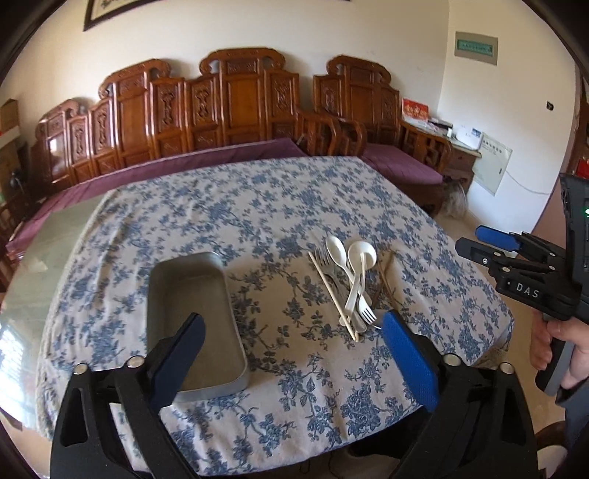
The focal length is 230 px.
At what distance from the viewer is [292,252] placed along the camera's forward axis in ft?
1.397

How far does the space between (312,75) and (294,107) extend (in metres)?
0.291

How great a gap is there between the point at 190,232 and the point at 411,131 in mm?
1597

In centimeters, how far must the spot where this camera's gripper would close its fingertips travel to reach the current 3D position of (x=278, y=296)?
22.7

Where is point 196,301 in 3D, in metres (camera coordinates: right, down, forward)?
(-0.156, 0.081, 0.330)

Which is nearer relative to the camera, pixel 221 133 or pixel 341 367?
pixel 341 367

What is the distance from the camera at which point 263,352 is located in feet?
0.930

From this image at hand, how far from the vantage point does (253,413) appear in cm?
21.9

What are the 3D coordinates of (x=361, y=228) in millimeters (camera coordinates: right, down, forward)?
(151, -51, 496)

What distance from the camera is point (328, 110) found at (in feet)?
4.209

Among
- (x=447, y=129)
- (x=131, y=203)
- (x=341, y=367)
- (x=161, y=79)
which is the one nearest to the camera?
(x=341, y=367)

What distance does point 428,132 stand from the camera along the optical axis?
119.8cm

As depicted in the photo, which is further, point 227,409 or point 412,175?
point 412,175

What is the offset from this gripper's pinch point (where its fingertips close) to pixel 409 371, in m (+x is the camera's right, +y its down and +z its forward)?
(0.051, 0.019, -0.049)

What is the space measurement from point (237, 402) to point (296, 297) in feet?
0.603

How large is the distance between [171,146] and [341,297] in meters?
1.332

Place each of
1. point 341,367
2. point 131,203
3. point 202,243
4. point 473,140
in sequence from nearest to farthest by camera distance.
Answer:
point 341,367
point 202,243
point 131,203
point 473,140

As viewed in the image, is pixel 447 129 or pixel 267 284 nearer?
pixel 267 284

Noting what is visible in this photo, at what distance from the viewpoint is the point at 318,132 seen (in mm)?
1002

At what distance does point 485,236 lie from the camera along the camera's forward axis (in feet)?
0.631

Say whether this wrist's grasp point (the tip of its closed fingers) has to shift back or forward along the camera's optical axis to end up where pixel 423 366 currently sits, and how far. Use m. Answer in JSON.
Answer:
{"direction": "back", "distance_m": 0.059}

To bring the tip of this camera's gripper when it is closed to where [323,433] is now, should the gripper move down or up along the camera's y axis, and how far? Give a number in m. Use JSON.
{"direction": "down", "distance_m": 0.182}

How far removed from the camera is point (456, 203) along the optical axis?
148.0 centimetres

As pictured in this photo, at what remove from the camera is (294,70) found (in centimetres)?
111.7

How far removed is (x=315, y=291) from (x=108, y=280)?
407 mm

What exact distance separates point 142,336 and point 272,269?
0.249 metres

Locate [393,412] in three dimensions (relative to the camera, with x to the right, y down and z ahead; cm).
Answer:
(12.9, 21.0, 21.9)
